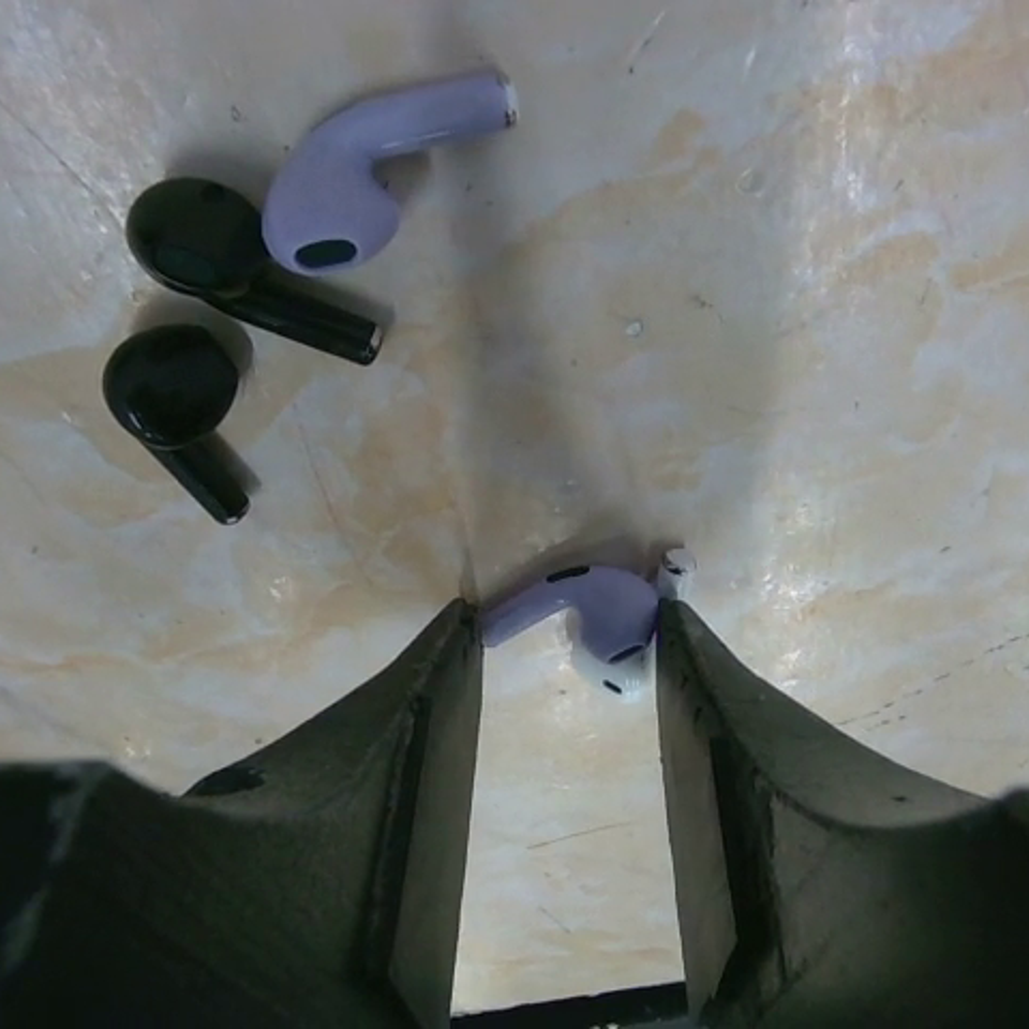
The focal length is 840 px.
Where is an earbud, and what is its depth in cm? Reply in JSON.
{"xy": [329, 213], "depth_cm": 9.1}
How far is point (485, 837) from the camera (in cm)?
20.5
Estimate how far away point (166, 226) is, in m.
0.091
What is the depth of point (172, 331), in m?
0.107
